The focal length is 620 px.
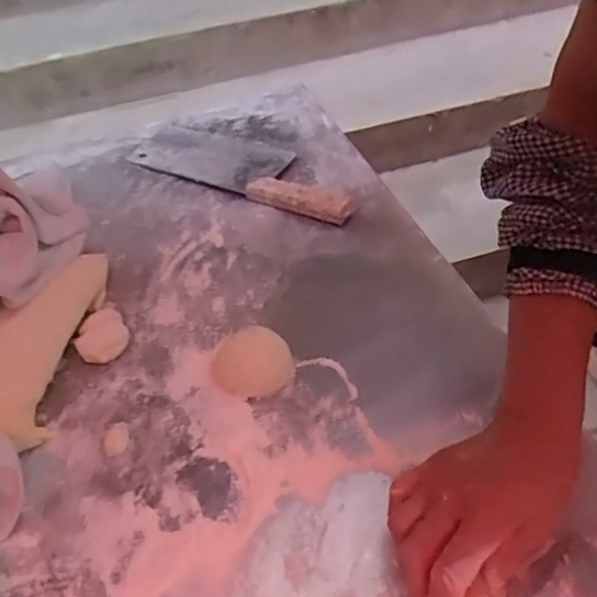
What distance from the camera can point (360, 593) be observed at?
16.62 inches

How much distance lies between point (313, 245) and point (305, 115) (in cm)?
23.7

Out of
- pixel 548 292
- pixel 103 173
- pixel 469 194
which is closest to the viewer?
pixel 548 292

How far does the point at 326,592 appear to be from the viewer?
0.425 meters

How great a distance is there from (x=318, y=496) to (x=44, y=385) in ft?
0.838

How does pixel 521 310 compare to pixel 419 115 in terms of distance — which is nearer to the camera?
pixel 521 310

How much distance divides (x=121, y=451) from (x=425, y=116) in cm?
134.1

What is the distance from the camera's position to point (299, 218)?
0.659 metres

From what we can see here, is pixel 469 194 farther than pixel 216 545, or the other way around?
pixel 469 194

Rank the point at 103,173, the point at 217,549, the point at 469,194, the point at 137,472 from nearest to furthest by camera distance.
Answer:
the point at 217,549 → the point at 137,472 → the point at 103,173 → the point at 469,194

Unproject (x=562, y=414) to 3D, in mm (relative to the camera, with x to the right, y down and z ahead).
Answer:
(163, 72, 384)

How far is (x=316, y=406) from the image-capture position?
0.511 m

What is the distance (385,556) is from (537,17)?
1.783m

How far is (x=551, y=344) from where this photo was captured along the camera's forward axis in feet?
1.287

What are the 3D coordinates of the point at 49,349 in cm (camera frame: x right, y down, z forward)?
(-22.3, 4.6, 55.7)

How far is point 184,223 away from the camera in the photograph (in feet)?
2.225

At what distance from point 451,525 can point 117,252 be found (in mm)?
441

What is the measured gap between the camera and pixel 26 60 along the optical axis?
1605 mm

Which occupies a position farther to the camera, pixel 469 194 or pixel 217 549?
pixel 469 194

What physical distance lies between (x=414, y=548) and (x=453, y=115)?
1455 millimetres

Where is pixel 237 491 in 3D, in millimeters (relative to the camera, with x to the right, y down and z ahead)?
(-45, 142, 457)

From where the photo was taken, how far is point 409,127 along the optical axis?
1611 millimetres

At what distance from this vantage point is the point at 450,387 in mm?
512
